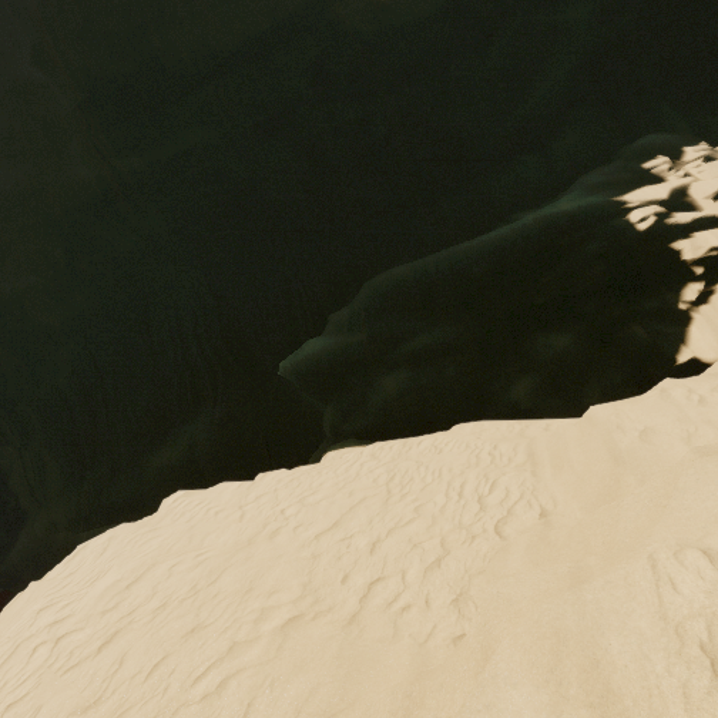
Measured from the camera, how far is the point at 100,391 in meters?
25.1

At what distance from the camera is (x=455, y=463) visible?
395 inches

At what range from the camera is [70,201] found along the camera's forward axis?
22119 mm

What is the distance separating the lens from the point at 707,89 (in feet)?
64.6

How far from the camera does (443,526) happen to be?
775cm

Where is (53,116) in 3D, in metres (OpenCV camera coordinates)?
(-15.25, -12.11, 21.53)

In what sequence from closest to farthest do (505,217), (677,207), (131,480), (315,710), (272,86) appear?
(315,710), (677,207), (505,217), (272,86), (131,480)

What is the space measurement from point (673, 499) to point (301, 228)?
21.3 m

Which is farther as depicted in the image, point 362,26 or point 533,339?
point 362,26

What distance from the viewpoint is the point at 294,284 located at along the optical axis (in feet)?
75.5

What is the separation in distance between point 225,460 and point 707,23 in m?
27.4

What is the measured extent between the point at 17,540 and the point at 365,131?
33.5 metres

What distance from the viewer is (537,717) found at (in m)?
2.51

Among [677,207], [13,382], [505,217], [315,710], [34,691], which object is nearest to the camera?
[315,710]

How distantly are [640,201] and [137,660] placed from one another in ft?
60.8

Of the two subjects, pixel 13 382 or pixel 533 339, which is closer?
pixel 533 339

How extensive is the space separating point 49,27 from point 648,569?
28.6 m

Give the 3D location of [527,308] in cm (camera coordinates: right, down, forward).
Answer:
(604, -185, 1701)

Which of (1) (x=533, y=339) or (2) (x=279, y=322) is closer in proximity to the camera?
(1) (x=533, y=339)

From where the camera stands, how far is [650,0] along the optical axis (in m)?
19.2

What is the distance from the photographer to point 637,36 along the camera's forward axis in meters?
20.2

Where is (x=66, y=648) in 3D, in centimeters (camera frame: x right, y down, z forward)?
(-462, 456, 688)

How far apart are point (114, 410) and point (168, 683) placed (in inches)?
888
